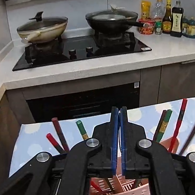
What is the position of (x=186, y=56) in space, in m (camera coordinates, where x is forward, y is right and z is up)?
(0.758, 0.481, 0.208)

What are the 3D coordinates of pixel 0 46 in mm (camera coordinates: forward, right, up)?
(907, -666, 305)

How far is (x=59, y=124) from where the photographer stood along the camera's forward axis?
20.1cm

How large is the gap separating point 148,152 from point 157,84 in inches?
32.97

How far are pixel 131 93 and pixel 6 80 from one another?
0.64 metres

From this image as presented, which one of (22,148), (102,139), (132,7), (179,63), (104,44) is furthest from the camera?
(132,7)

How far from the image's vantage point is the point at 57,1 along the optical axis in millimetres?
988

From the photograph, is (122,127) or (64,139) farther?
(64,139)

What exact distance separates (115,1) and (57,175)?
124.7 centimetres

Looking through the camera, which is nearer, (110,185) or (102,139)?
(102,139)

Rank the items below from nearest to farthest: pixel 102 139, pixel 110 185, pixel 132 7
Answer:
pixel 102 139
pixel 110 185
pixel 132 7

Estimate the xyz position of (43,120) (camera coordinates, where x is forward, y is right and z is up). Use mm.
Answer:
(860, -300, -136)

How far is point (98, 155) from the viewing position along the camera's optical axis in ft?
0.26

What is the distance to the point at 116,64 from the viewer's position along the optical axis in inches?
28.39

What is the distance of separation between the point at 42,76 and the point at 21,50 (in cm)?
50.1

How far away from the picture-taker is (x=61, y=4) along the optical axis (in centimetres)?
100.8

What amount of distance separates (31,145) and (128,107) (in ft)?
1.95

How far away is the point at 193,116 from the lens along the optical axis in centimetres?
47.9

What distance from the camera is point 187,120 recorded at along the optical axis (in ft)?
1.54

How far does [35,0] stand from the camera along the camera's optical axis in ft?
3.13

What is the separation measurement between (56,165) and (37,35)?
2.683 feet

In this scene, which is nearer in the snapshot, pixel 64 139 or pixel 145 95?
pixel 64 139

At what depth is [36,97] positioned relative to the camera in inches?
29.72
